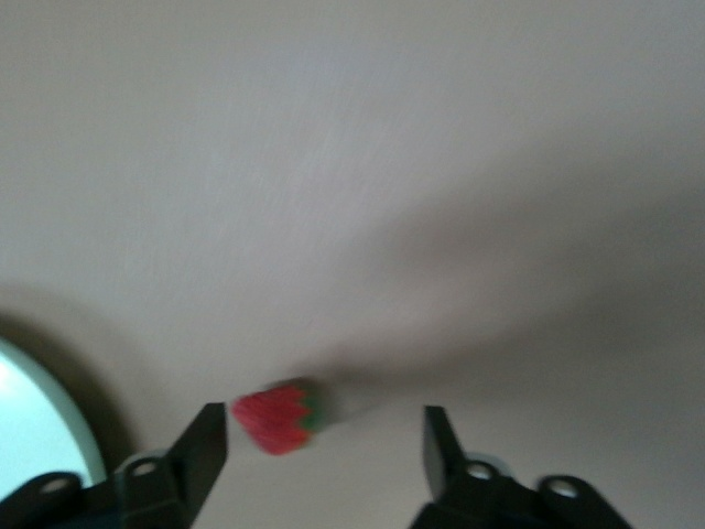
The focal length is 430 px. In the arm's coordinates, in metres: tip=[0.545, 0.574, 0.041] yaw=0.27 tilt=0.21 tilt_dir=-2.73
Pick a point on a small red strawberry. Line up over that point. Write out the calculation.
Small red strawberry: pixel (275, 418)
Going straight down, the gripper lands at: (350, 377)
Gap right in the image: about -0.025 m
Gap up in the image: about -0.007 m
Image right, in the arm's axes = (cos(yaw), sin(yaw)) = (cos(0.27), sin(0.27)) = (0.964, 0.267)
Image up, in the arm's axes = (-sin(yaw), cos(yaw)) = (-0.267, 0.964)
Move = gap right * image right + gap up * image up = -0.025 * (0.964, 0.267) + (-0.007) * (-0.267, 0.964) = (-0.022, -0.013) m
New position = tip + move = (0.545, 0.574) + (-0.022, -0.013) = (0.523, 0.561) m
Distance to move = sqrt((-0.022)^2 + (-0.013)^2) = 0.026 m
Lined up already (within 0.02 m)? 0.026 >= 0.02, so no
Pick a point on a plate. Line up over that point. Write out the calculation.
Plate: pixel (24, 424)
Going straight down, the gripper lands at: (350, 377)
Gap right in the image: about -0.181 m
Gap up in the image: about -0.036 m
Image right, in the arm's axes = (cos(yaw), sin(yaw)) = (cos(0.27), sin(0.27)) = (0.964, 0.267)
Image up, in the arm's axes = (-sin(yaw), cos(yaw)) = (-0.267, 0.964)
Move = gap right * image right + gap up * image up = -0.181 * (0.964, 0.267) + (-0.036) * (-0.267, 0.964) = (-0.165, -0.083) m
New position = tip + move = (0.545, 0.574) + (-0.165, -0.083) = (0.380, 0.491) m
Distance to move = sqrt((-0.165)^2 + (-0.083)^2) = 0.185 m
Lined up already (within 0.02 m)? 0.185 >= 0.02, so no
